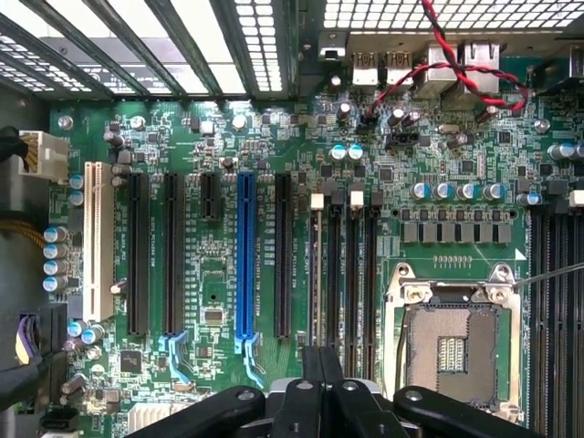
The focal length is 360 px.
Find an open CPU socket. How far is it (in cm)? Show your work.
Position in the image: (453, 341)
Opposite edges: (384, 342), (519, 342)
Apparent span = 519 - 384 = 135 px
Physical span: about 7.7 cm
Distance = focal length * physical span / apparent span = 360 * 7.7 / 135 = 20.5 cm
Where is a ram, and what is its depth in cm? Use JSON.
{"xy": [316, 265], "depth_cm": 20.3}
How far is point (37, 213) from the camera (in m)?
0.201
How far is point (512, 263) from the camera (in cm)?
20.1
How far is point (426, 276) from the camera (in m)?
0.202
